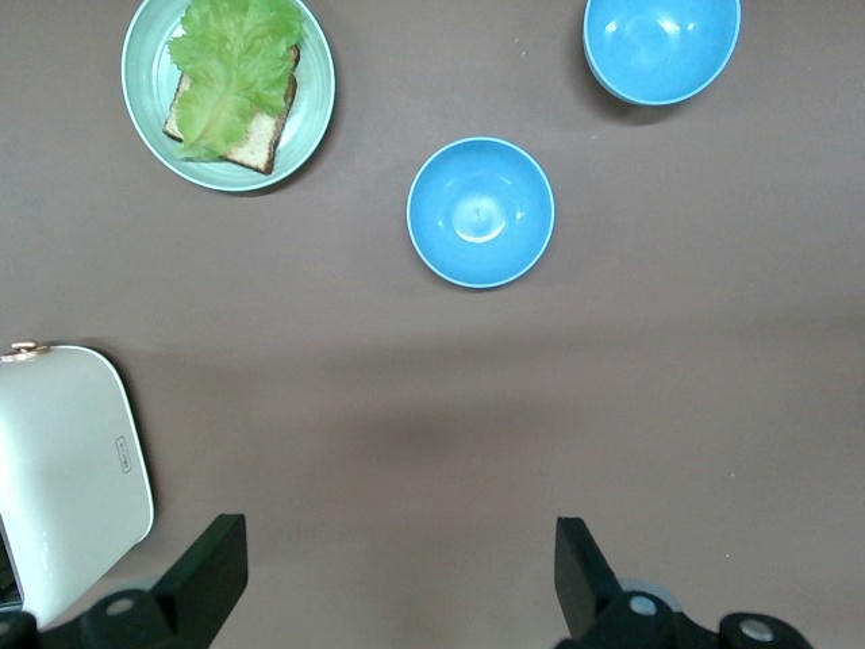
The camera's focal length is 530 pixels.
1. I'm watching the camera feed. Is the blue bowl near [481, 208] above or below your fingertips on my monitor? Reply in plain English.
In the photo, the blue bowl near [481, 208] is above the fingertips.
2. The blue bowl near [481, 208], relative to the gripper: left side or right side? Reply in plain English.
It's right for the blue bowl near [481, 208].
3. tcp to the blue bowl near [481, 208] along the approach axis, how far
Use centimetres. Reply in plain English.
Around 35.9 centimeters to go.
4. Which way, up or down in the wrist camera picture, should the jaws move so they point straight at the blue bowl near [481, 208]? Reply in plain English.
The answer is up.
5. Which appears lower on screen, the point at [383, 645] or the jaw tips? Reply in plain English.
In the picture, the point at [383, 645] appears lower than the jaw tips.
